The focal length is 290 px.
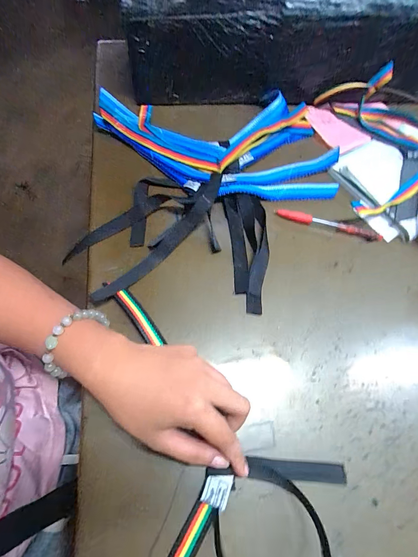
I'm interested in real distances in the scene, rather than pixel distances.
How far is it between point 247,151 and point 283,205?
0.090 m

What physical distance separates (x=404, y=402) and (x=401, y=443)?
3.8 cm

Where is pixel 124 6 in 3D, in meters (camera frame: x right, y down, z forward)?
(-0.120, -0.385, 0.408)

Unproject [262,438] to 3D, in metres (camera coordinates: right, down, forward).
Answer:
(0.048, 0.143, 0.256)

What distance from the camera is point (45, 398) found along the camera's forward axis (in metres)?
0.363

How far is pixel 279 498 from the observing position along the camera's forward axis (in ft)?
0.787

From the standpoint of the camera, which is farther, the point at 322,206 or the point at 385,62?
the point at 385,62

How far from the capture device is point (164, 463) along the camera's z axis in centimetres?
24.4

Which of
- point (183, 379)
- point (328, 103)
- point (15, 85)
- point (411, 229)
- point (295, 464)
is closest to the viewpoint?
point (183, 379)

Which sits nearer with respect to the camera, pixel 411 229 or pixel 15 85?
pixel 411 229

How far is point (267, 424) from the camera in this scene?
0.861 ft

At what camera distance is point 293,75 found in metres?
0.437

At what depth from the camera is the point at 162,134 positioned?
0.410m

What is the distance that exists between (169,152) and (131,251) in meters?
0.158

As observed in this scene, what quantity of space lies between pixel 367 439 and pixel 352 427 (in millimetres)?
16

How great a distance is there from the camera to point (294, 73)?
1.422 feet

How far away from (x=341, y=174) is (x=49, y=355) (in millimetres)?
402

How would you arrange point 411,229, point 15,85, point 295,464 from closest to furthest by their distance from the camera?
1. point 295,464
2. point 411,229
3. point 15,85

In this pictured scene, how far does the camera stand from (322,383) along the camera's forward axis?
282 mm

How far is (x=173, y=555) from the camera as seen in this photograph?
0.217 meters

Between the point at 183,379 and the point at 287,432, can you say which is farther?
the point at 287,432

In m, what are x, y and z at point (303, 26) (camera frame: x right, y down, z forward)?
(0.125, -0.333, 0.380)

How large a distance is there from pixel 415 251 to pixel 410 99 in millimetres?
284
